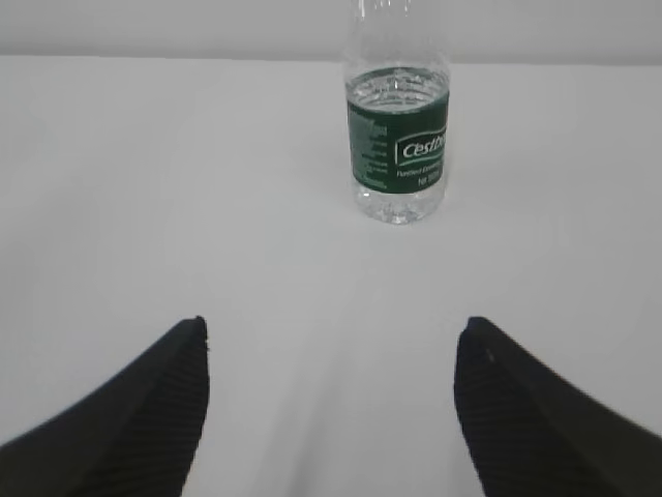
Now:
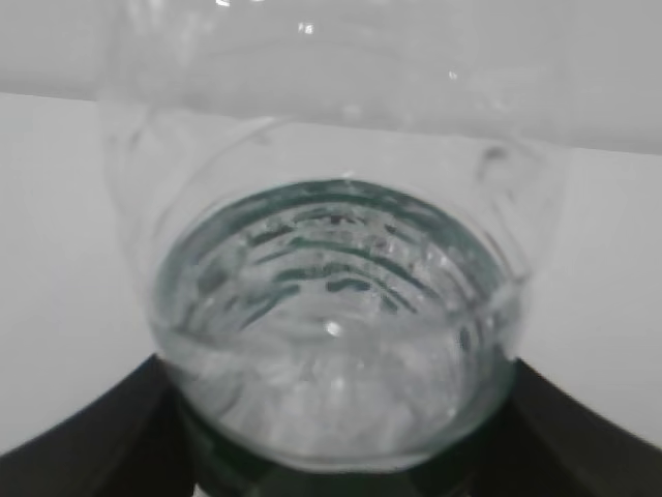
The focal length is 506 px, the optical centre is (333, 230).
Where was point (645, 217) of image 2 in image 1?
[567, 96]
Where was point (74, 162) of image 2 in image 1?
[254, 90]
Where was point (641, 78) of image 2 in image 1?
[577, 18]
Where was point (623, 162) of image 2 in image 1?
[565, 69]
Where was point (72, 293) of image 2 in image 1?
[280, 142]
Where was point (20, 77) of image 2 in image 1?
[198, 47]
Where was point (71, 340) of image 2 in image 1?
[287, 157]
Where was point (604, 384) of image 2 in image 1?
[522, 158]
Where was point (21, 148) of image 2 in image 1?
[221, 85]
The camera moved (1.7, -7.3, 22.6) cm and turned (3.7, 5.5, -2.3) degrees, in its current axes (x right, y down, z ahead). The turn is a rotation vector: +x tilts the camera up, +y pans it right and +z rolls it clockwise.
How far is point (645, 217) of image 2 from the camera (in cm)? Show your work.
Same point in image 1: (567, 96)
Lens distortion: small
Corrected for the turn = (567, 96) rotated by (-3.7, -5.5, 2.3) degrees = (512, 143)
Parallax in x = 512 - 645 = -133 px
Pixels from centre = 512 - 333 = 179 px
Depth = (focal length × move right - pixels from centre × move ahead) / parallax = (506 × 1.7 - 179 × 22.6) / (-133) = (860.2 - 4045.4) / (-133) = -3185.2 / (-133) = 23.9 cm
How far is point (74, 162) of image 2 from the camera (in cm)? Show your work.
Same point in image 1: (254, 90)
Lens distortion: small
Corrected for the turn = (254, 90) rotated by (-3.7, -5.5, 2.3) degrees = (210, 118)
Parallax in x = 210 - 74 = 136 px
Pixels from centre = 210 - 333 = -123 px
Depth = (focal length × move right - pixels from centre × move ahead) / parallax = (506 × 1.7 - (-123) × 22.6) / 136 = (860.2 - (-2779.8)) / 136 = 3640 / 136 = 26.8 cm
